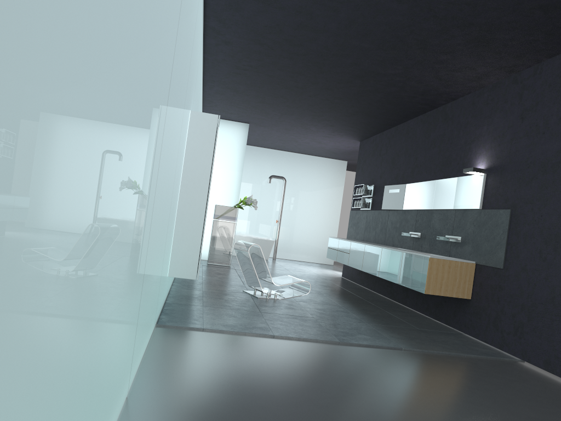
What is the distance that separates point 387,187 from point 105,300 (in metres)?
9.42

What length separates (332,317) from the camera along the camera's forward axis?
23.2 feet

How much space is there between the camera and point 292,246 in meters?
17.2

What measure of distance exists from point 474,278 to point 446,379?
2827 mm

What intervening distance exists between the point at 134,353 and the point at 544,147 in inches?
212

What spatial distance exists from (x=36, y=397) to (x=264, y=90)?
891 cm

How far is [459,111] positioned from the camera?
8.24 meters

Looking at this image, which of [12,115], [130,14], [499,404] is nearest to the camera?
[12,115]

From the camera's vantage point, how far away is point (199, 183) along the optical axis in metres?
6.45

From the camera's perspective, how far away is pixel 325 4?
18.1 ft

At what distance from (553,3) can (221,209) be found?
8.64 metres

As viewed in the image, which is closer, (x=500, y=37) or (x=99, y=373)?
(x=99, y=373)

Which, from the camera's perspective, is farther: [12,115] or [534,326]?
[534,326]

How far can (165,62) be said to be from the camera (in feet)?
9.23

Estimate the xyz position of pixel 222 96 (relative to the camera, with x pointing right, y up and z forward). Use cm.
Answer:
(-126, 268, 1049)

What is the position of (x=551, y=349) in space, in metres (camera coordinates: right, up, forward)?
(3.05, -1.44, 5.47)

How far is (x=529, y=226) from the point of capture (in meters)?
6.11

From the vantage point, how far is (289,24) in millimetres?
6199

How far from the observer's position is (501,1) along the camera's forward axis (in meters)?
4.92

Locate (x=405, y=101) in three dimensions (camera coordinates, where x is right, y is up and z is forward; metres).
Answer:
(2.29, 2.20, 8.93)

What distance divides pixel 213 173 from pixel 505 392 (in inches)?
380

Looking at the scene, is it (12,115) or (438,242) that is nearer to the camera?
(12,115)

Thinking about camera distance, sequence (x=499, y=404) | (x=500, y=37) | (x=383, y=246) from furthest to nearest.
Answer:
(x=383, y=246) → (x=500, y=37) → (x=499, y=404)
